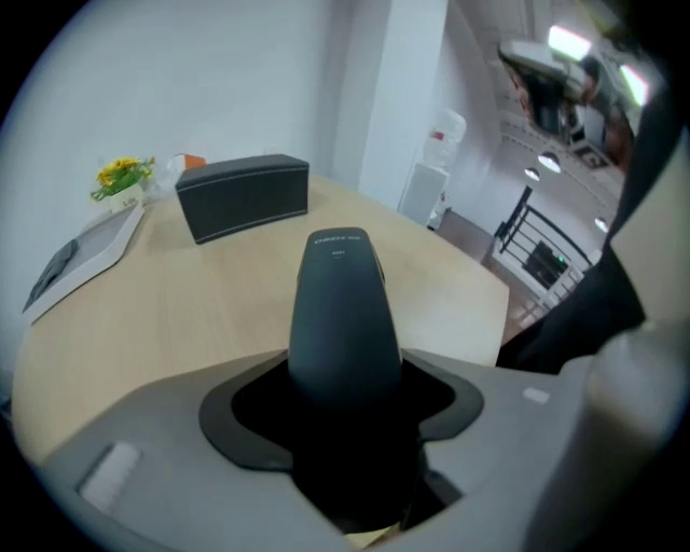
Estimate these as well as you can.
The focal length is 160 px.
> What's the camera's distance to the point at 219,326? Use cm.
15.4
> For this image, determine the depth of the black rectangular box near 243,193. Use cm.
24.5
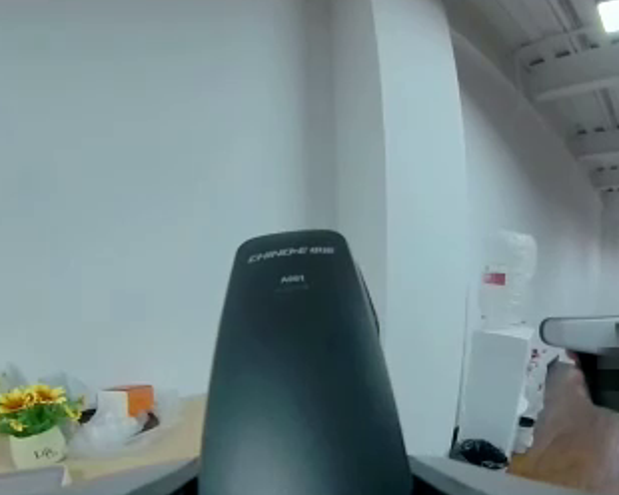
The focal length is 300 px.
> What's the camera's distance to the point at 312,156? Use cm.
114.1
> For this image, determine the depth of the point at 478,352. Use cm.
127.3
